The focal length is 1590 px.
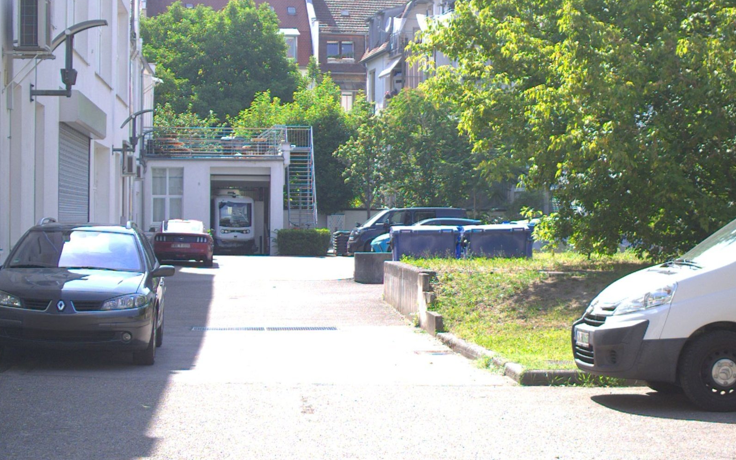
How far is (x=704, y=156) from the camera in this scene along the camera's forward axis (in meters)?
22.2

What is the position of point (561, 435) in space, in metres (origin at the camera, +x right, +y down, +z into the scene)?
(1.34, 1.42, 11.02)

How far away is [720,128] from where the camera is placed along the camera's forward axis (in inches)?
828

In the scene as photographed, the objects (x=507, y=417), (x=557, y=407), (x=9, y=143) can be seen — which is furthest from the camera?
(x=9, y=143)

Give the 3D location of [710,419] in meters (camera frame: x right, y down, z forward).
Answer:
(2.65, 1.46, 12.30)

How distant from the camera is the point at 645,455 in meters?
10.2

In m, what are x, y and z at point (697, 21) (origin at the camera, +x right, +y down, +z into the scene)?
(4.99, -3.14, 24.00)

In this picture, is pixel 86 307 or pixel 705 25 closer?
pixel 86 307

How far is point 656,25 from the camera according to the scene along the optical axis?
21293 mm

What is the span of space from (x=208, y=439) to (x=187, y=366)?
5.27 meters

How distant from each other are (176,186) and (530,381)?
1995 inches

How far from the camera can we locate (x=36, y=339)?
15411 mm

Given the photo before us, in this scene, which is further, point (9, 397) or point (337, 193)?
point (337, 193)

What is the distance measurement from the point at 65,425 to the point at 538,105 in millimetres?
13385

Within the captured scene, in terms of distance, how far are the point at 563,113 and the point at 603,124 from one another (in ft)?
3.50

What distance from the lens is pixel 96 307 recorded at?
50.5 ft

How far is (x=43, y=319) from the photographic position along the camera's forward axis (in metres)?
14.9

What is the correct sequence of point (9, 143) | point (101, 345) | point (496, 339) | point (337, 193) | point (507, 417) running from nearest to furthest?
point (507, 417) → point (101, 345) → point (496, 339) → point (9, 143) → point (337, 193)

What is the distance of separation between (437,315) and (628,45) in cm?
464

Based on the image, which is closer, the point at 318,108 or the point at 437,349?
the point at 437,349

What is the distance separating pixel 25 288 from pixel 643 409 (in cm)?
795

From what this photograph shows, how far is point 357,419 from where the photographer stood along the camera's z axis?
11897 mm

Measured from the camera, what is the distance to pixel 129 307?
15.4 metres
